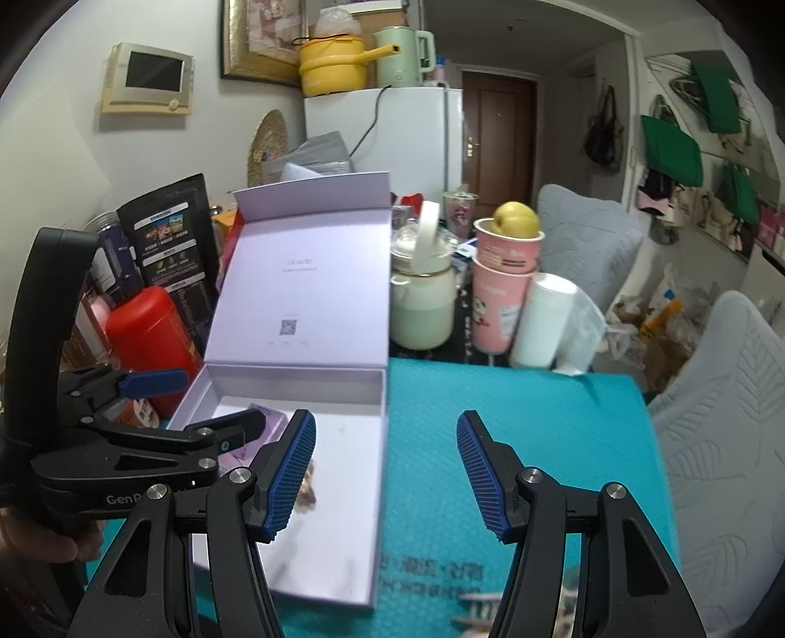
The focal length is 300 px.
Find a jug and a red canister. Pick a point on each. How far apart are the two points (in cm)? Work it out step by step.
Jug: pixel (423, 289), depth ≈ 35.4 cm
Red canister: pixel (145, 331), depth ≈ 25.6 cm
Difference in the image plane ≈ 31.3 cm
Depth difference = 35.4 − 25.6 = 9.8 cm
Straight-line distance = √(difference in the image plane² + depth difference²) = √(31.3² + 9.8²) = 32.8 cm
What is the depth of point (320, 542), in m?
0.210
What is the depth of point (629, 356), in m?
1.332
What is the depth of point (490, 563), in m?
0.187
